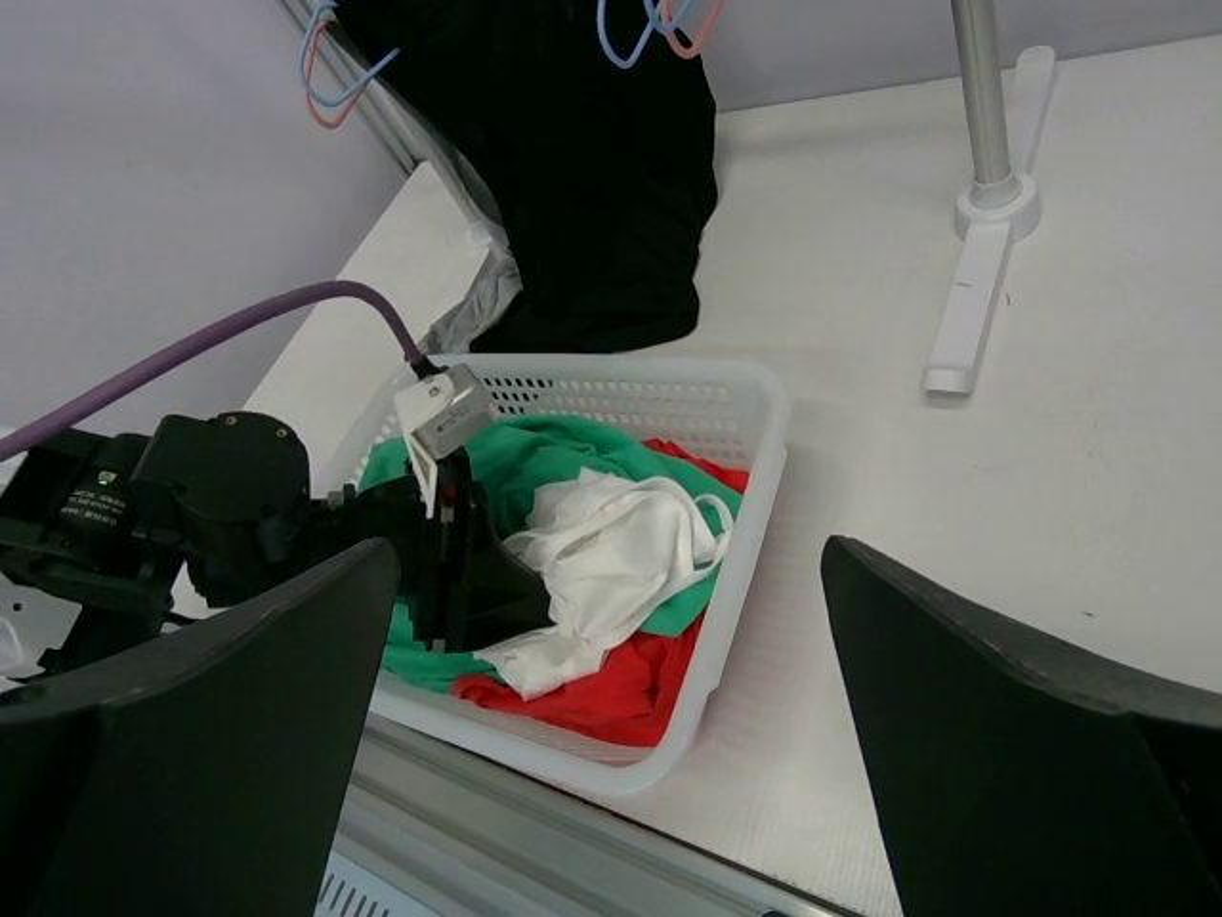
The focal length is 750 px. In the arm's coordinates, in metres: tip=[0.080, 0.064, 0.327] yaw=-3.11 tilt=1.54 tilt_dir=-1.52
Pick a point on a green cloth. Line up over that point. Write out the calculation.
Green cloth: at (524, 453)
Where the gripper would land: (859, 849)
Offset right in the image ≈ -0.161 m
Offset up in the image ≈ 0.240 m
Image right, in the arm's axes = (cos(yaw), sin(yaw)) = (cos(-3.11), sin(-3.11)) = (-1.000, -0.032)
Image up, in the arm's axes = (-sin(yaw), cos(yaw)) = (0.032, -1.000)
Move = offset right * image right + offset up * image up = -0.161 * (-1.000, -0.032) + 0.240 * (0.032, -1.000) = (0.169, -0.235) m
Goal = tip + move = (0.080, 0.064) + (0.169, -0.235) = (0.249, -0.171) m
Length of the move = sqrt(0.169^2 + (-0.235)^2) = 0.289 m
Lined up before the move (within 0.02 m)? 0.289 >= 0.02, so no
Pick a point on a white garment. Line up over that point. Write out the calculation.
White garment: at (617, 545)
Where the gripper would land: (859, 849)
Offset right in the image ≈ -0.091 m
Offset up in the image ≈ 0.148 m
Image right, in the arm's axes = (cos(yaw), sin(yaw)) = (cos(-3.11), sin(-3.11)) = (-1.000, -0.032)
Image up, in the arm's axes = (-sin(yaw), cos(yaw)) = (0.032, -1.000)
Move = offset right * image right + offset up * image up = -0.091 * (-1.000, -0.032) + 0.148 * (0.032, -1.000) = (0.096, -0.145) m
Goal = tip + move = (0.080, 0.064) + (0.096, -0.145) = (0.176, -0.081) m
Length of the move = sqrt(0.096^2 + (-0.145)^2) = 0.174 m
Lined up before the move (within 0.02 m)? 0.174 >= 0.02, so no
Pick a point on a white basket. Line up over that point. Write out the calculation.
White basket: at (722, 411)
Where the gripper would land: (859, 849)
Offset right in the image ≈ -0.027 m
Offset up in the image ≈ 0.249 m
Image right, in the arm's axes = (cos(yaw), sin(yaw)) = (cos(-3.11), sin(-3.11)) = (-1.000, -0.032)
Image up, in the arm's axes = (-sin(yaw), cos(yaw)) = (0.032, -1.000)
Move = offset right * image right + offset up * image up = -0.027 * (-1.000, -0.032) + 0.249 * (0.032, -1.000) = (0.035, -0.248) m
Goal = tip + move = (0.080, 0.064) + (0.035, -0.248) = (0.115, -0.184) m
Length of the move = sqrt(0.035^2 + (-0.248)^2) = 0.250 m
Lined up before the move (within 0.02 m)? 0.250 >= 0.02, so no
